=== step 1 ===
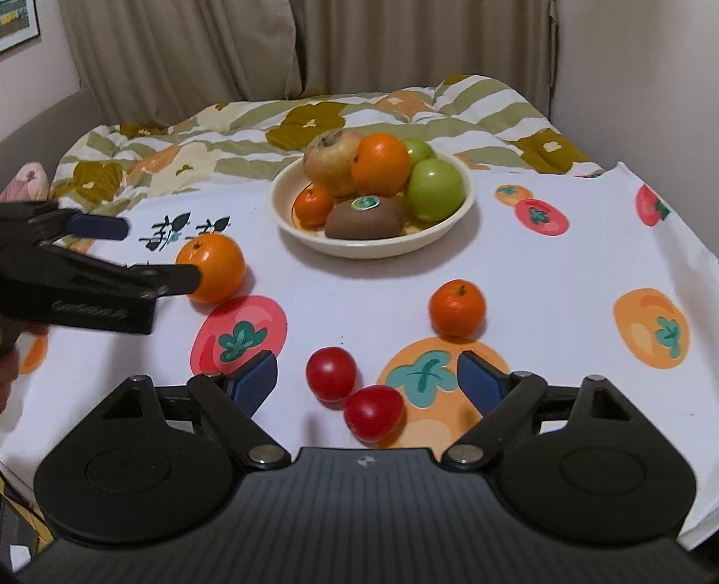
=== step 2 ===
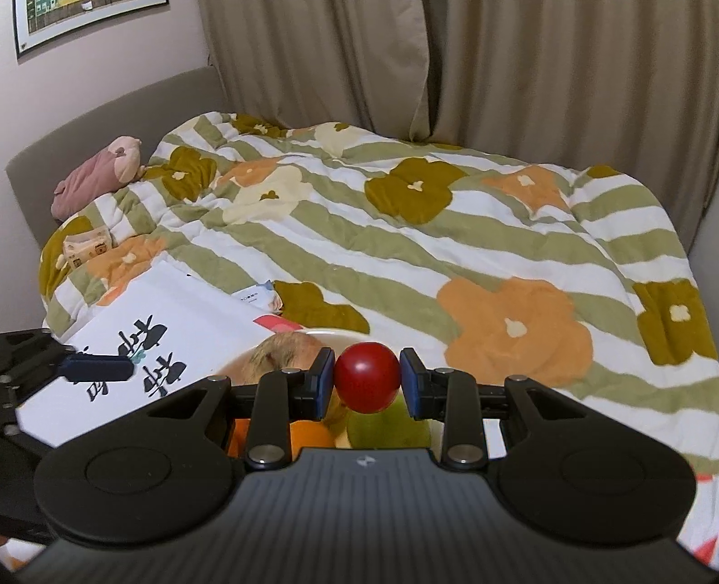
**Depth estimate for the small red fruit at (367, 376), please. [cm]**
12.9

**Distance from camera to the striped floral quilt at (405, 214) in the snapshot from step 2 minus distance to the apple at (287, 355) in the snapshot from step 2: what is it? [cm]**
56.0

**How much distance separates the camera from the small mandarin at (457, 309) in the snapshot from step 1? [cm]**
21.1

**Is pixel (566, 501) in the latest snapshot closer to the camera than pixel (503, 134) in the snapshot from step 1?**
yes

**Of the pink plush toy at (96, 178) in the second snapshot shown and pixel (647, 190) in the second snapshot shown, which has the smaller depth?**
pixel (647, 190) in the second snapshot shown

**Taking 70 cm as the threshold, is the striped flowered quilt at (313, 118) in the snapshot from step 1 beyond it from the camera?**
yes

